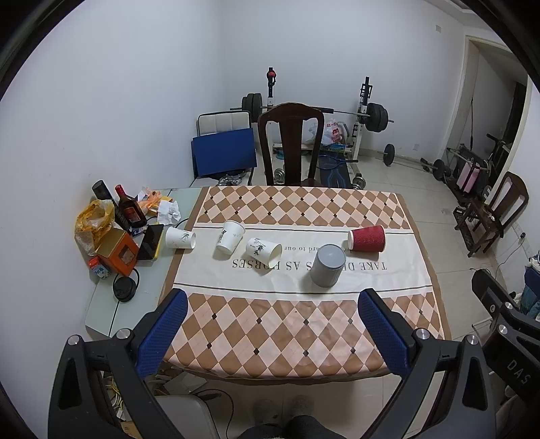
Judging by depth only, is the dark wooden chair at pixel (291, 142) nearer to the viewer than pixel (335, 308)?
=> Nope
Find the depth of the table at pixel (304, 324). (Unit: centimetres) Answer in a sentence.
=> The depth is 46.2cm.
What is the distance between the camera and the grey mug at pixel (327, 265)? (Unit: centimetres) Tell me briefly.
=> 46.5cm from the camera.
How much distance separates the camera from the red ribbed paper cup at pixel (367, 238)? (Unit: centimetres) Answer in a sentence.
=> It's about 55.3cm away.
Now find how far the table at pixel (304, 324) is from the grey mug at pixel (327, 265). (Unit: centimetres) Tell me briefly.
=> Roughly 15.6cm in a straight line.
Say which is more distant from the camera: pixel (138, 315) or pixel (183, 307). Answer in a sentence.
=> The more distant is pixel (138, 315).
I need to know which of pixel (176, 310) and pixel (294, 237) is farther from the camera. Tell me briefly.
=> Pixel (294, 237), by depth.
